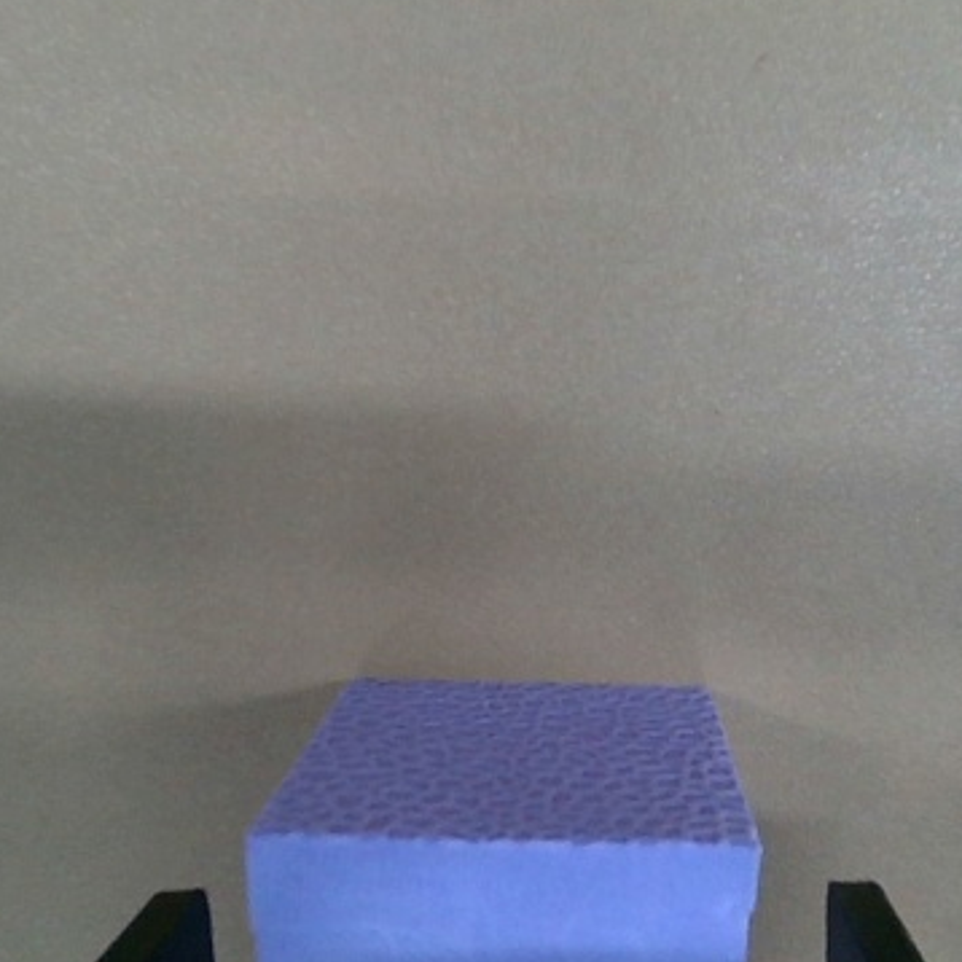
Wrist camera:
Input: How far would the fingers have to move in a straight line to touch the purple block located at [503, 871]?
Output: Around 0.054 metres, I'd say.
